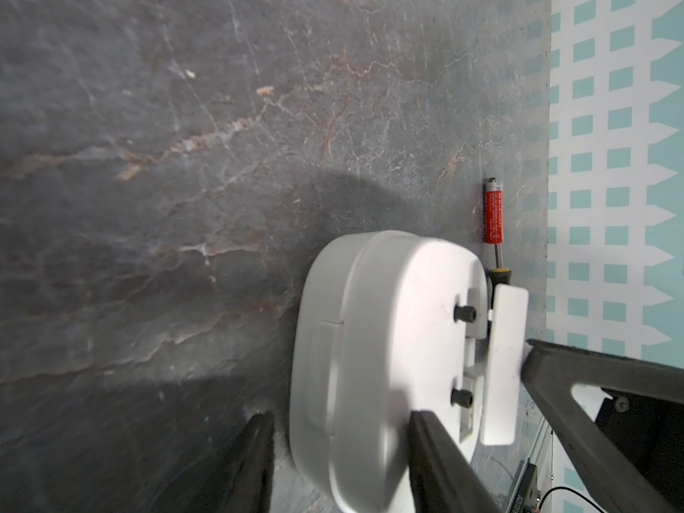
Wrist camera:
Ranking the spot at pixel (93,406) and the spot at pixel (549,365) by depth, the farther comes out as the spot at pixel (549,365).
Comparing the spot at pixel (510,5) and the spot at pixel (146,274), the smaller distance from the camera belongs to the spot at pixel (146,274).
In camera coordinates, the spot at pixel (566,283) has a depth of fifty-nine centimetres.
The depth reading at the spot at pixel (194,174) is eight centimetres.
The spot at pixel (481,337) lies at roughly fifteen centimetres from the camera.
